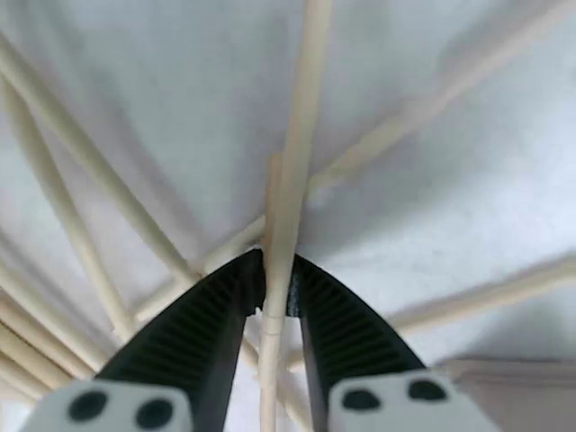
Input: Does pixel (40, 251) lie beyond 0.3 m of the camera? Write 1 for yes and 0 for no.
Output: 0
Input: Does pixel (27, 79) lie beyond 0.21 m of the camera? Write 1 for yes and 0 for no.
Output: 0
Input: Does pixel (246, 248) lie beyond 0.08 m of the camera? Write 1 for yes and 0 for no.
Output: 1
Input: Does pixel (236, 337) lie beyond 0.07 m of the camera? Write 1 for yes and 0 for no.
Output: 1
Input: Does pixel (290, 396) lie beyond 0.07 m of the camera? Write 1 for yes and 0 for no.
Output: 1
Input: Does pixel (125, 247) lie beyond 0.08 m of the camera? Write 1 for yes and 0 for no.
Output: 1
